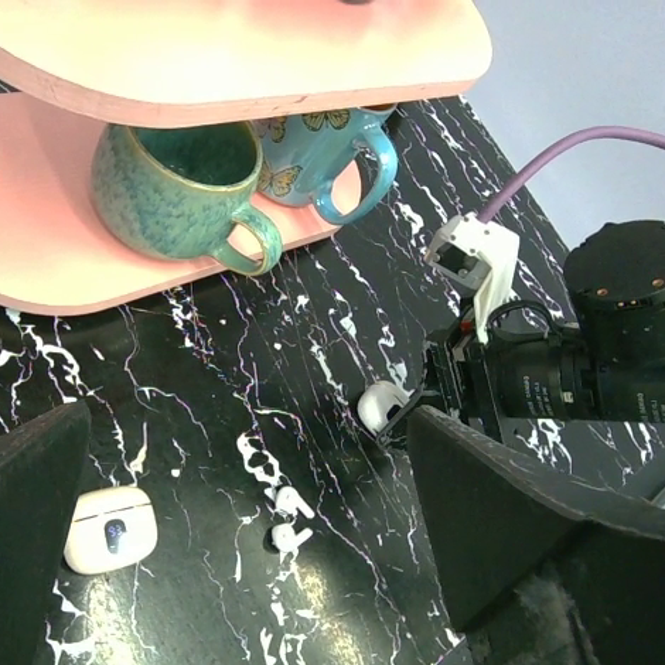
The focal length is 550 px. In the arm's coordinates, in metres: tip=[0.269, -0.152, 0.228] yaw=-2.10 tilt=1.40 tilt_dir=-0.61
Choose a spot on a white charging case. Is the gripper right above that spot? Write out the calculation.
White charging case: at (112, 536)
Going straight down, the gripper lands at: (99, 538)
Error right in the image: about 0.008 m
Error up in the image: about 0.001 m
Image right, in the arm's axes = (cos(yaw), sin(yaw)) = (cos(-2.10), sin(-2.10)) = (-0.505, -0.863)
Image up, in the arm's axes = (-sin(yaw), cos(yaw)) = (0.863, -0.505)
Move = error right * image right + error up * image up = 0.008 * (-0.505, -0.863) + 0.001 * (0.863, -0.505) = (-0.003, -0.007) m
Goal = tip + move = (0.269, -0.152) + (-0.003, -0.007) = (0.266, -0.159) m
Distance to move = sqrt((-0.003)^2 + (-0.007)^2) = 0.008 m
Lined up (within 0.02 m)? 0.008 < 0.02, so yes
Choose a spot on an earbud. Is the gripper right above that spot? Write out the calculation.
Earbud: at (285, 538)
Going straight down, the gripper lands at: (99, 538)
Error right in the image: about 0.126 m
Error up in the image: about 0.013 m
Image right, in the arm's axes = (cos(yaw), sin(yaw)) = (cos(-2.10), sin(-2.10)) = (-0.505, -0.863)
Image up, in the arm's axes = (-sin(yaw), cos(yaw)) = (0.863, -0.505)
Move = error right * image right + error up * image up = 0.126 * (-0.505, -0.863) + 0.013 * (0.863, -0.505) = (-0.052, -0.115) m
Goal = tip + move = (0.269, -0.152) + (-0.052, -0.115) = (0.217, -0.267) m
Distance to move = sqrt((-0.052)^2 + (-0.115)^2) = 0.126 m
Lined up (within 0.02 m)? 0.126 >= 0.02, so no
